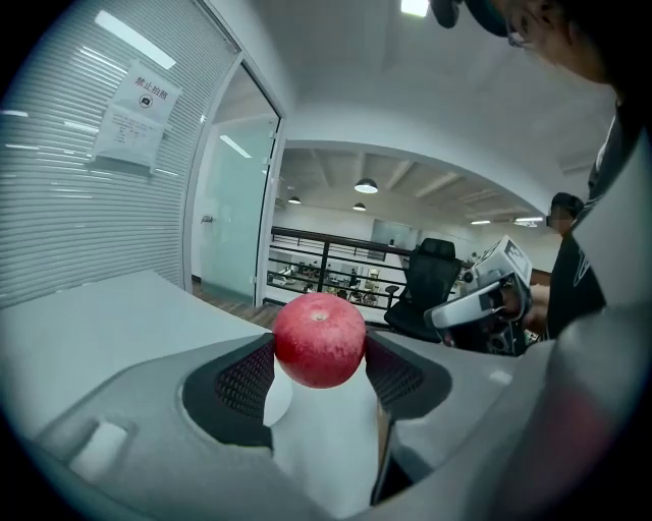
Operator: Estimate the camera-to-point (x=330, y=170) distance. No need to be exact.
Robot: 4.8 metres
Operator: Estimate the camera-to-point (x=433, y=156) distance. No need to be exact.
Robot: 1.4 metres
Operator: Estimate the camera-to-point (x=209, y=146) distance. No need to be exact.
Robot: 1.5 metres
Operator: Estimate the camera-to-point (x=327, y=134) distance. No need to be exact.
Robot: 1.6 metres
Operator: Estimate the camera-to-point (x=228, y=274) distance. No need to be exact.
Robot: 1.8 metres
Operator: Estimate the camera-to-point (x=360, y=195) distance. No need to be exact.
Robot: 5.6 metres
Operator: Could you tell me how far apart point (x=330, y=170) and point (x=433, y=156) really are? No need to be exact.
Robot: 4.0 metres
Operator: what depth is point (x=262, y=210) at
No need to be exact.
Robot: 1.6 metres
